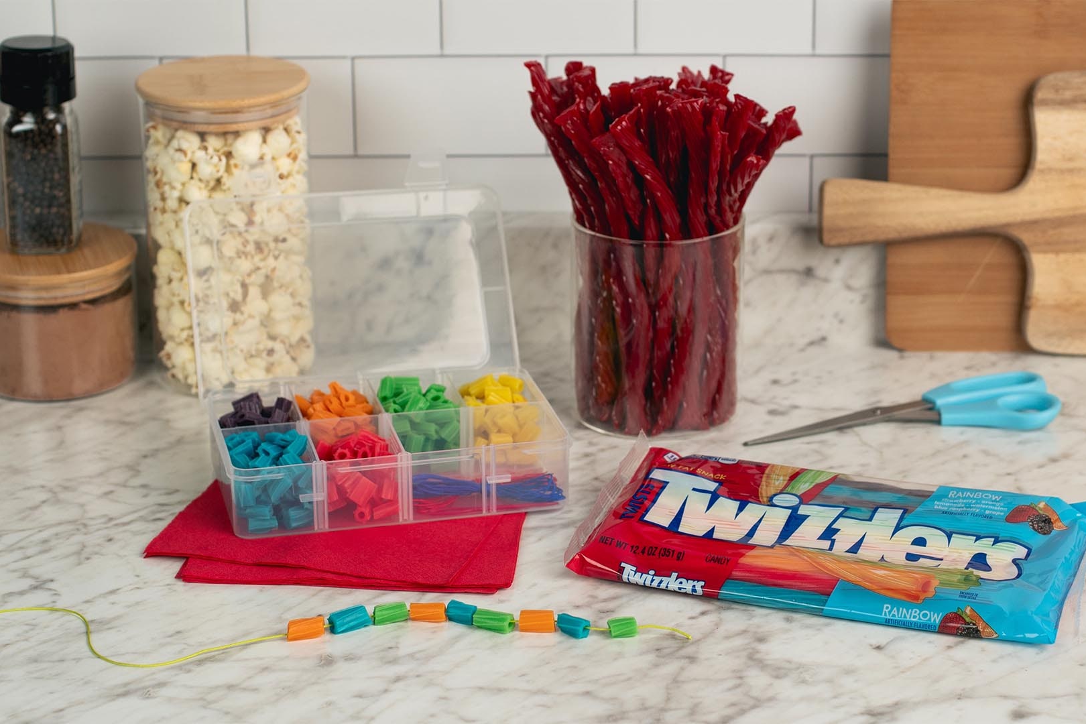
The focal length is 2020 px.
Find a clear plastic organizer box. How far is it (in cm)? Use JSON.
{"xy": [365, 338], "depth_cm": 120.8}
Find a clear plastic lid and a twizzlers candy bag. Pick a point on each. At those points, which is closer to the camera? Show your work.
Clear plastic lid: at (348, 282), depth: about 120.1 cm
Twizzlers candy bag: at (840, 543), depth: about 99.9 cm
Depths: 99.9 < 120.1
Answer: twizzlers candy bag
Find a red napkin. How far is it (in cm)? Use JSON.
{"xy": [344, 553], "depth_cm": 102.5}
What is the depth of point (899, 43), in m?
1.218
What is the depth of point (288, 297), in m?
1.190
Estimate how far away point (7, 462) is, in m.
1.121
